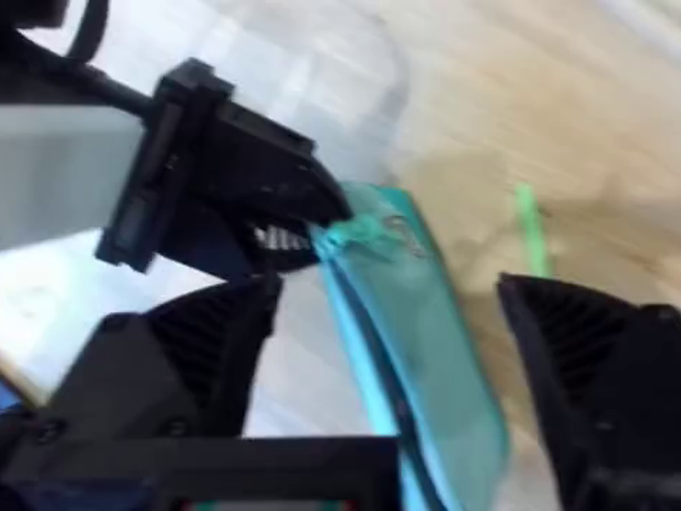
(1) Next: the point at x=280, y=253 or the point at x=504, y=469, which is closer to the camera?
A: the point at x=280, y=253 B: the point at x=504, y=469
Solution: A: the point at x=280, y=253
(2) Checking: how far is the point at x=280, y=253 from the point at x=538, y=81?
A: 21.2 centimetres B: 32.9 centimetres
Solution: A: 21.2 centimetres
(3) The point at x=378, y=175 — depth?
A: 129.8 centimetres B: 38.8 centimetres C: 86.8 centimetres D: 58.0 centimetres
Solution: B: 38.8 centimetres
(4) Say which is nearer to the lens: the point at x=538, y=81 or the point at x=47, y=259.
A: the point at x=47, y=259 B: the point at x=538, y=81
Solution: B: the point at x=538, y=81
(5) Tell me the distance from the viewpoint to the point at x=91, y=307.
A: 33.1 centimetres B: 48.1 centimetres
Solution: B: 48.1 centimetres
(6) If you stretched a string from the point at x=504, y=469 straight to the point at x=432, y=168, how long would it be?
A: 91.9 centimetres B: 188.9 centimetres C: 21.7 centimetres D: 44.7 centimetres
Solution: C: 21.7 centimetres
